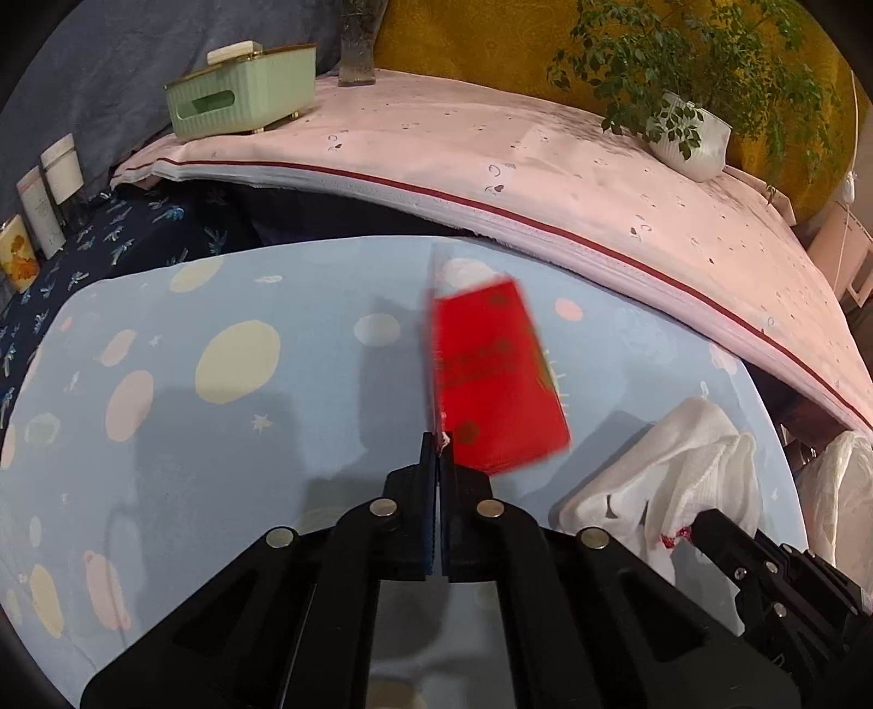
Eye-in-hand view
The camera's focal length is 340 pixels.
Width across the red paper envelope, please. A gripper closing on the red paper envelope needs an opening of about 50 mm.
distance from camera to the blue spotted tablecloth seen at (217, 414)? The blue spotted tablecloth has a depth from the camera of 137 mm.
